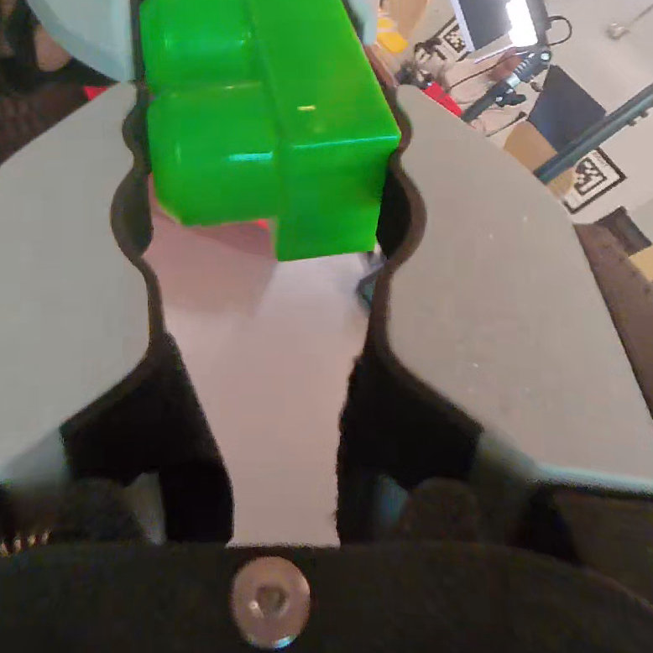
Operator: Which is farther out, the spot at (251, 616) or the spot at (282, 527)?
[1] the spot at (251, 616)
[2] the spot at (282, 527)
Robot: 2
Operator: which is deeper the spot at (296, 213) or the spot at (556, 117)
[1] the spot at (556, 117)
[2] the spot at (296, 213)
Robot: 1
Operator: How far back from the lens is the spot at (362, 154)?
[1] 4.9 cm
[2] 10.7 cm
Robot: 2
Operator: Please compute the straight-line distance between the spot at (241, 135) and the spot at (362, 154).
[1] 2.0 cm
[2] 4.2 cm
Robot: 1
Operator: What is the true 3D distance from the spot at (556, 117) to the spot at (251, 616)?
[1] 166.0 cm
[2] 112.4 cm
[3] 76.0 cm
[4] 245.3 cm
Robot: 4
